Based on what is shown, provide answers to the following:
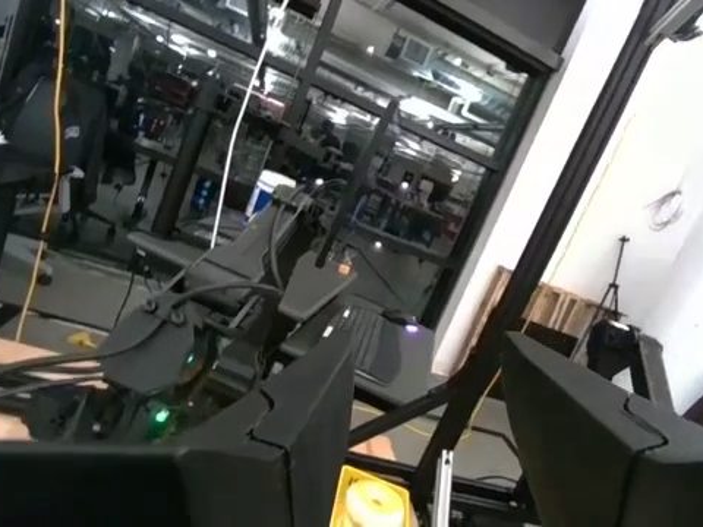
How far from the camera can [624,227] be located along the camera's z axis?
3.35 m

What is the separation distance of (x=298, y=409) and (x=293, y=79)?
354.5 centimetres

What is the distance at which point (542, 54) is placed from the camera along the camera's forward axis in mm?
3375

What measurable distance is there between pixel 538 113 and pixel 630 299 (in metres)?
1.61

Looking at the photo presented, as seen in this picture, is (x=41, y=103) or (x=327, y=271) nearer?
(x=327, y=271)

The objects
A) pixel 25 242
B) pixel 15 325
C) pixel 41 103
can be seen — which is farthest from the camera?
pixel 25 242

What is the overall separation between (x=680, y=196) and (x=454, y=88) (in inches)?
69.95

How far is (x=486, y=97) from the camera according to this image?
3.60 m

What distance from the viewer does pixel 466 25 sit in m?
3.29

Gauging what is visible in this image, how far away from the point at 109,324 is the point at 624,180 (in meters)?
3.40

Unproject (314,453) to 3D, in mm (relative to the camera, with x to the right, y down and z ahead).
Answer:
(-5, 28, 70)

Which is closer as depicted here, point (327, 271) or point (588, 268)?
point (327, 271)

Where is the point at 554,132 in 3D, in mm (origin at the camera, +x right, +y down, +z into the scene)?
(1502, -970, 3415)

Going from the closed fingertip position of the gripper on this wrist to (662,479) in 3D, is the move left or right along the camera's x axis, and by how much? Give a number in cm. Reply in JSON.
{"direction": "right", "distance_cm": 1.8}

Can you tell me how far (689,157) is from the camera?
3095 mm

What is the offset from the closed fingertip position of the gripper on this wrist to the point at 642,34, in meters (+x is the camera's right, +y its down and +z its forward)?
(0.391, -0.343, 0.530)

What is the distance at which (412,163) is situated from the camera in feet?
12.26

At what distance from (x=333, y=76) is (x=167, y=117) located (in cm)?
117.6

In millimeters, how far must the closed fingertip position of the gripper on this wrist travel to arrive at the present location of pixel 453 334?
3717

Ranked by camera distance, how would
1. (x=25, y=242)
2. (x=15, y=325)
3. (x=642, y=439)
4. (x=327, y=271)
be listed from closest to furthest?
(x=642, y=439) → (x=327, y=271) → (x=15, y=325) → (x=25, y=242)

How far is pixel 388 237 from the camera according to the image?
3881 mm

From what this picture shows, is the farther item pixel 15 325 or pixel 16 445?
pixel 15 325

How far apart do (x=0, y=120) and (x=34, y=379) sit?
105.85 inches

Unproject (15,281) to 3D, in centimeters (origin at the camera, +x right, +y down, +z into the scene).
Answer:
(-175.3, 9.7, 257.5)

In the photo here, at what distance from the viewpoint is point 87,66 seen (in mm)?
3157

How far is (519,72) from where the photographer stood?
3.55 metres

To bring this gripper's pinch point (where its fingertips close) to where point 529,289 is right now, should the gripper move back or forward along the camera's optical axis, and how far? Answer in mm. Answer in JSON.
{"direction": "forward", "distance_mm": 622}
